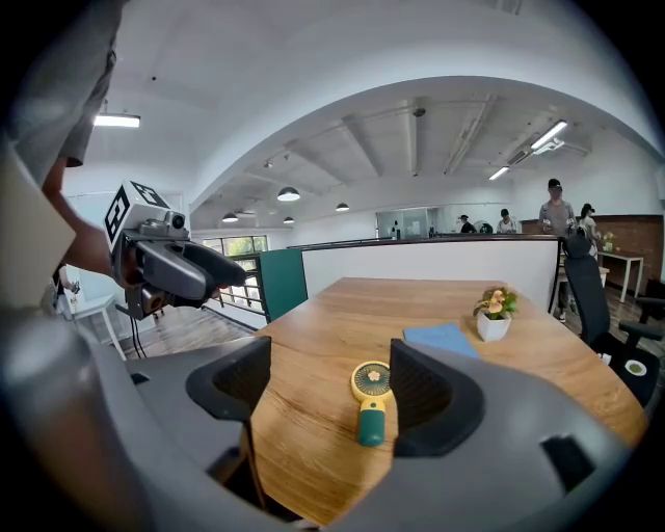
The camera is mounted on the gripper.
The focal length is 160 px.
The spot at pixel (308, 200) has a depth from the camera of 21 ft.
The spot at pixel (245, 218) has a depth from the camera of 19 ft.
The spot at pixel (361, 207) has a depth from the camera of 20 ft.
The spot at pixel (423, 160) has a depth from the camera of 14 ft.
The spot at pixel (284, 308) has a depth from the camera of 5 ft.
The spot at pixel (366, 131) has a depth from the camera of 10 ft.
